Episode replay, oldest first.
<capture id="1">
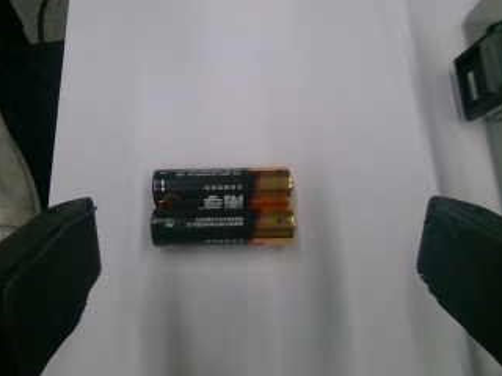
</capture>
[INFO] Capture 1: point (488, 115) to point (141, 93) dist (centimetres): 13.9
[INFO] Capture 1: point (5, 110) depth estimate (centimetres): 21.0
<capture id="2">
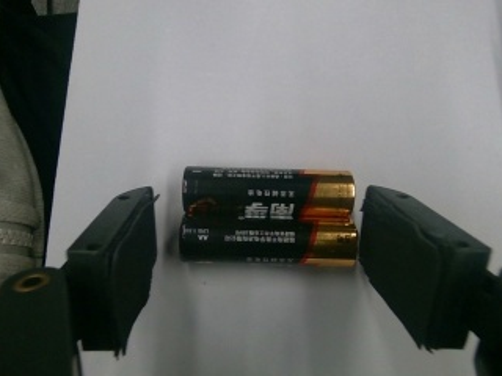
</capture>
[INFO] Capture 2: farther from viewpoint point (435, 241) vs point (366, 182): point (366, 182)
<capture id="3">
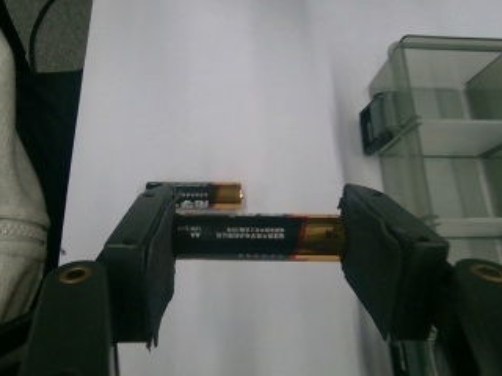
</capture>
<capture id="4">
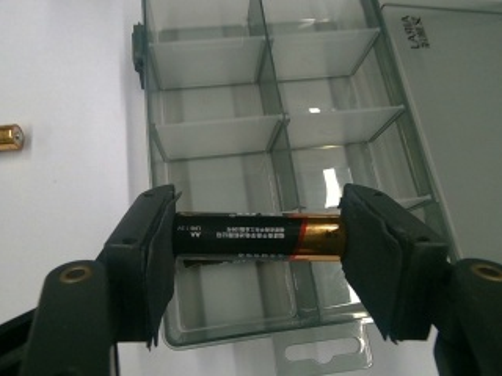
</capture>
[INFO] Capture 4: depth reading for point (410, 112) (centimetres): 17.7
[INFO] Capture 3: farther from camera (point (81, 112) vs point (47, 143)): point (47, 143)
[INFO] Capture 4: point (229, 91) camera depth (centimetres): 21.6
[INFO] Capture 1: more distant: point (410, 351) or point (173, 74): point (173, 74)
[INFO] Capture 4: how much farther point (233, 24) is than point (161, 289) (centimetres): 15.8
